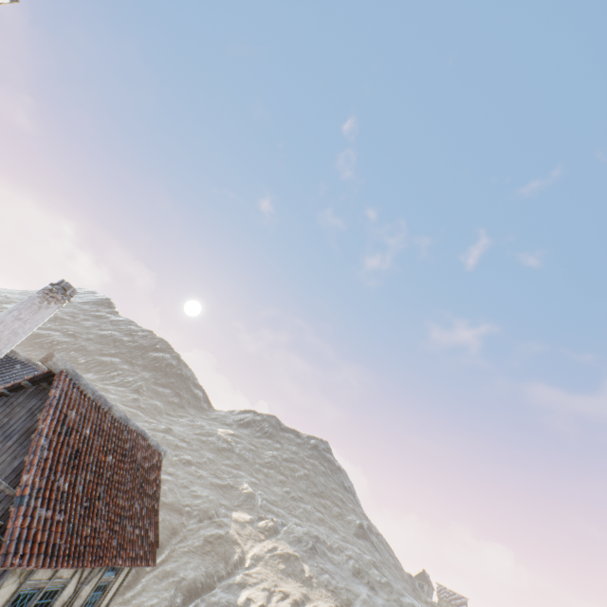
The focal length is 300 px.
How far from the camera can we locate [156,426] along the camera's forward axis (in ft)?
227

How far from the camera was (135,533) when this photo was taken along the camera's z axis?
31.6ft

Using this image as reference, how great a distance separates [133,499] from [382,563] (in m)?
84.2

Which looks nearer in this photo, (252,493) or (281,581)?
(281,581)

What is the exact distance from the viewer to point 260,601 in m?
32.3

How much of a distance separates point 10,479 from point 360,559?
72.7 metres

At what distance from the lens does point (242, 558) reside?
129ft

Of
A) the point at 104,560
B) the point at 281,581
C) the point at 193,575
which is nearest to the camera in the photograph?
the point at 104,560

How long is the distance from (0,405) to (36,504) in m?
2.66

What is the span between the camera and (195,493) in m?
48.6

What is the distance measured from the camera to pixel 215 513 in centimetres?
4634

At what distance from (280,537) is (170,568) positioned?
23778 mm

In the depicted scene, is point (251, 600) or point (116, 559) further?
point (251, 600)

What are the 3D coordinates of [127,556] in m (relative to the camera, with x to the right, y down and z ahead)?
(-5.19, 7.45, 8.95)

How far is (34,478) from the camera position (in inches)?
242

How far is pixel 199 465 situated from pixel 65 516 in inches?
2502

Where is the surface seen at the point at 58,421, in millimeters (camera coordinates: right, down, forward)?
(-5721, 2755, 7082)

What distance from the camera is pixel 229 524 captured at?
4509 cm

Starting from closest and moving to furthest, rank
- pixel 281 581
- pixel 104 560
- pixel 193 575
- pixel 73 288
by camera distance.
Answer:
pixel 104 560 → pixel 73 288 → pixel 193 575 → pixel 281 581

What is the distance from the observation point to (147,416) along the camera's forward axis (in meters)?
75.4

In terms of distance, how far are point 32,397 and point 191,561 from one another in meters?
37.5

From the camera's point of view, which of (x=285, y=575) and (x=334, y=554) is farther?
(x=334, y=554)

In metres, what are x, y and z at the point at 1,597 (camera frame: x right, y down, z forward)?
(-5.70, 5.54, 5.73)
